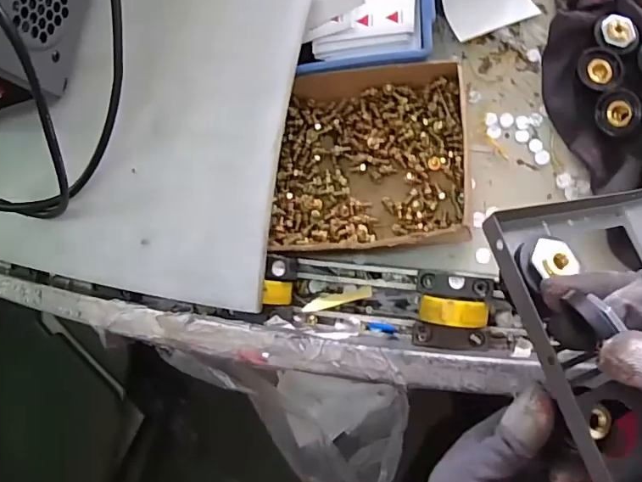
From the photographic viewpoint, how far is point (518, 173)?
0.384 m

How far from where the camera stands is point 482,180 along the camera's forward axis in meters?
0.394

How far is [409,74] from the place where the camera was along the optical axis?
39.1 cm

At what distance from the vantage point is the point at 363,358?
0.327 meters

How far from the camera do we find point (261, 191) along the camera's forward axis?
0.367 metres

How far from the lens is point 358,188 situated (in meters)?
0.410

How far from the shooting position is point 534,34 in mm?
389

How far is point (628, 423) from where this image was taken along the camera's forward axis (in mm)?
218

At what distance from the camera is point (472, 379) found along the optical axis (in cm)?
30.3
